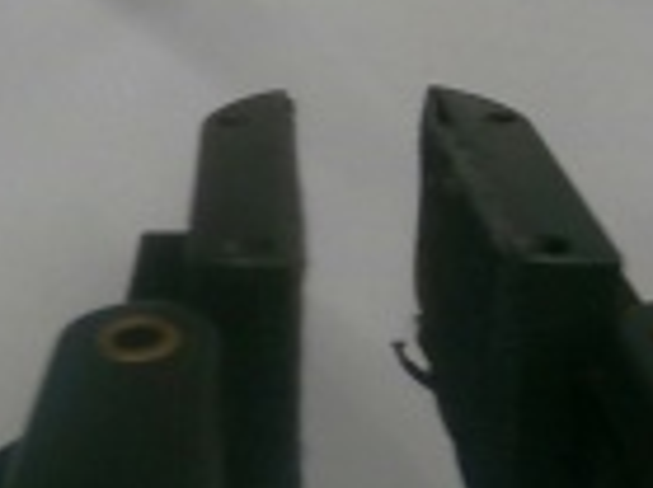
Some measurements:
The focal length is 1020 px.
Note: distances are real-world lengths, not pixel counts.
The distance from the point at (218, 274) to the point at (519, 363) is 0.9 inches.
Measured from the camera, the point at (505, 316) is 3.0 inches away.
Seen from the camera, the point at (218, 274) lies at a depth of 3.1 inches.
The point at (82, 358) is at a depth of 2.7 inches.
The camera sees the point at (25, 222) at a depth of 5.7 inches.
